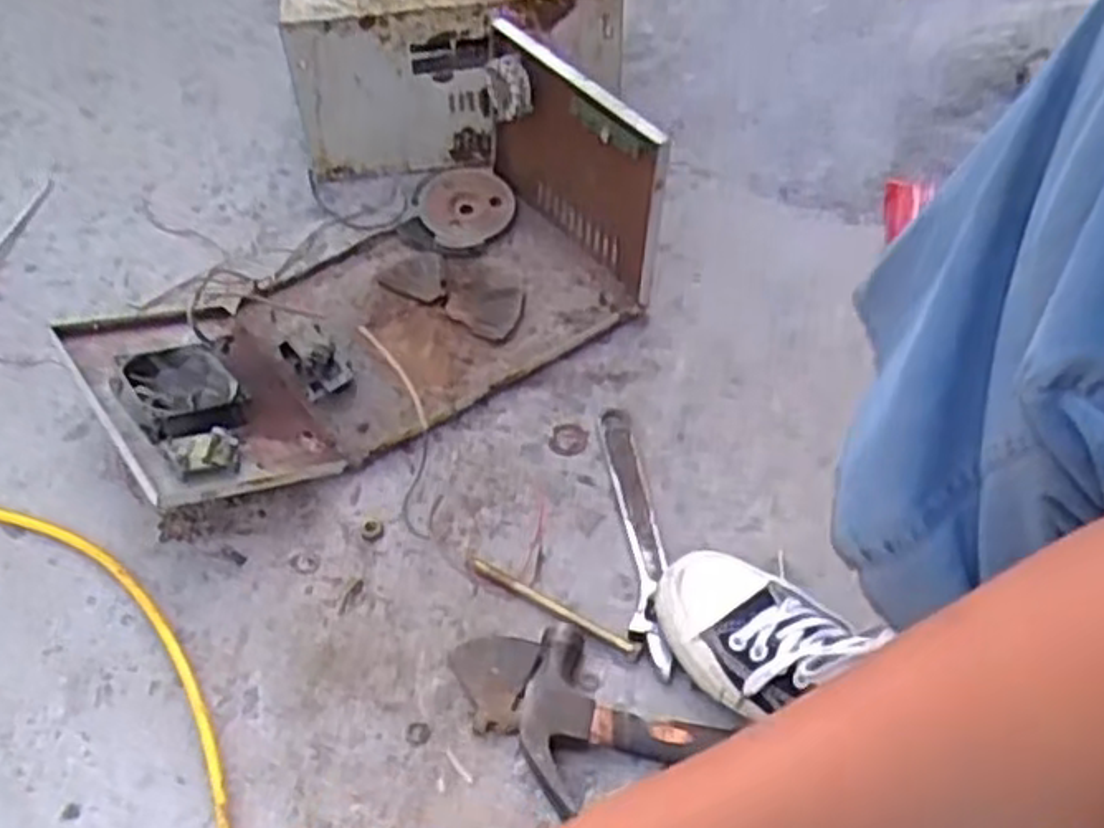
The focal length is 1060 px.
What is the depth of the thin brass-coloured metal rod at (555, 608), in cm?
75.3
